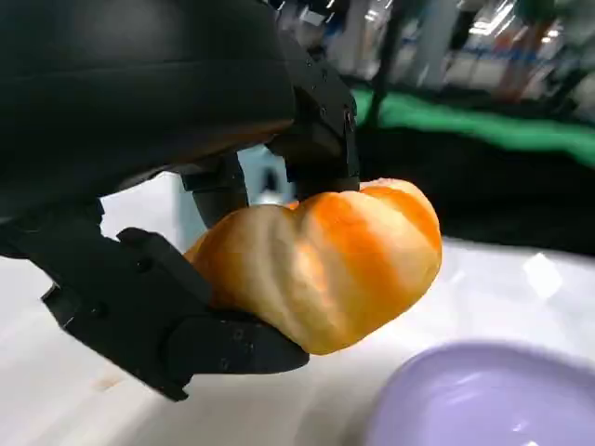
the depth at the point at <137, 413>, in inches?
7.1 inches
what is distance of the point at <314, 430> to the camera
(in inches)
7.3 inches
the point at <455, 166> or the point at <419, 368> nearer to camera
the point at <419, 368>
